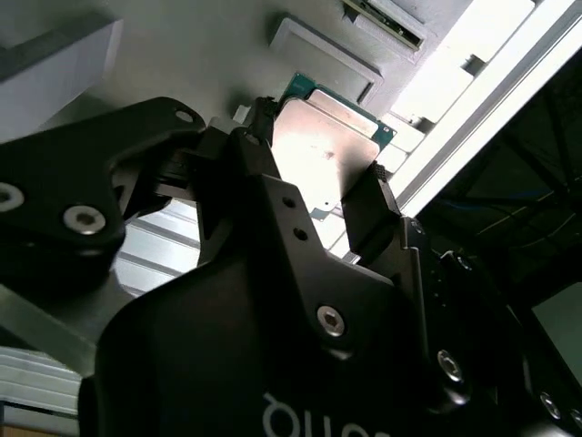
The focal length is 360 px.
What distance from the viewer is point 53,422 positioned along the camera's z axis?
880 millimetres

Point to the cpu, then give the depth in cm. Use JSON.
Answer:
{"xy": [332, 156], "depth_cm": 14.8}

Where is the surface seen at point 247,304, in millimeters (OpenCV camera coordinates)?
(-8, 17, 72)

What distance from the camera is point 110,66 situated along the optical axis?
0.185 metres

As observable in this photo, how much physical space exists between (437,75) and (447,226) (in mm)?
1222

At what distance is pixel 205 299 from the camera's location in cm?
6.8

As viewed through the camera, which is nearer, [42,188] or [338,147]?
[42,188]

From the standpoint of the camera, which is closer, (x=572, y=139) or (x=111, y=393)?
(x=111, y=393)

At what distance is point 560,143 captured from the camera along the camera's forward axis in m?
0.839

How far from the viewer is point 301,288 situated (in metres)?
0.070

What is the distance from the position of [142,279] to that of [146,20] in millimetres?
205

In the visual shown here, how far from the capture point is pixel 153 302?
63mm

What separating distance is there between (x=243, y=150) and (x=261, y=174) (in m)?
0.013

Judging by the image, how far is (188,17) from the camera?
0.172 m

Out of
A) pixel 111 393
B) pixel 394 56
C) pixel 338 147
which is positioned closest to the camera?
pixel 111 393

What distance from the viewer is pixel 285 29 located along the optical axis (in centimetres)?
16.5

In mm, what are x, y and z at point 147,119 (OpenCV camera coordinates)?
(-38, -26, 98)

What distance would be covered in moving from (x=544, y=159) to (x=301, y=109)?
1268mm
